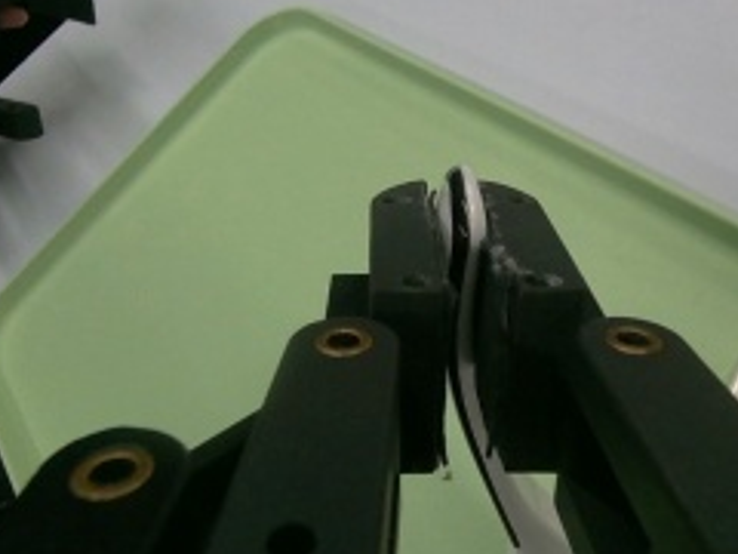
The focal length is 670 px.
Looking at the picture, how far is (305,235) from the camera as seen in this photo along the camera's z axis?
30.9cm

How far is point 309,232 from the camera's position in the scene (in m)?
0.309

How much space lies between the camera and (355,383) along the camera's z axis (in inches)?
2.74

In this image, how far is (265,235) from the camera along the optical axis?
1.054 ft

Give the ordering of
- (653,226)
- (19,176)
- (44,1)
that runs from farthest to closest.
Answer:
(19,176) → (44,1) → (653,226)

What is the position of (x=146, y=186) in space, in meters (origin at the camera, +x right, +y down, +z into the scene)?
(-0.125, -0.051, 0.384)

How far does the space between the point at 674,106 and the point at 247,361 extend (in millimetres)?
204

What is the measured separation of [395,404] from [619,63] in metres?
0.254

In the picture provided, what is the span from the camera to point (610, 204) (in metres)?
0.244

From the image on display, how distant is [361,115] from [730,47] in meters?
0.164

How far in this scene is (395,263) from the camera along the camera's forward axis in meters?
0.089

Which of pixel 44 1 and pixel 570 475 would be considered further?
pixel 44 1

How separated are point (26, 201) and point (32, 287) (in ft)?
0.275

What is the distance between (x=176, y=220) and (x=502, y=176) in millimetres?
177

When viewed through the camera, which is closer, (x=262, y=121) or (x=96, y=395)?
(x=96, y=395)

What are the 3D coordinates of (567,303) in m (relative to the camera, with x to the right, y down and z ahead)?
(0.025, 0.003, 0.081)

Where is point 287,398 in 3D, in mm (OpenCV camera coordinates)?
(-8, 12, 67)

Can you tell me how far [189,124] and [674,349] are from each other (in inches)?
14.05

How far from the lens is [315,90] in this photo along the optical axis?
35.1cm

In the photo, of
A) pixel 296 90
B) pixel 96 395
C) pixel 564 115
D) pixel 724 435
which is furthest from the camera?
pixel 296 90

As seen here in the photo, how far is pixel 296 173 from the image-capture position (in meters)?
0.330

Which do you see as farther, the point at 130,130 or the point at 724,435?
the point at 130,130

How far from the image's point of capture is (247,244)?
324 mm
